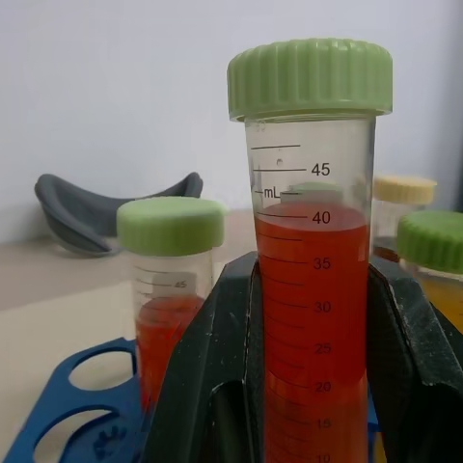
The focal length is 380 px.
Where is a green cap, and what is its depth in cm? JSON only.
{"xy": [311, 76], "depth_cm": 6.4}
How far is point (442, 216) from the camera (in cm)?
13.6
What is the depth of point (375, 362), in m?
0.08
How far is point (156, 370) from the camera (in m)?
0.14
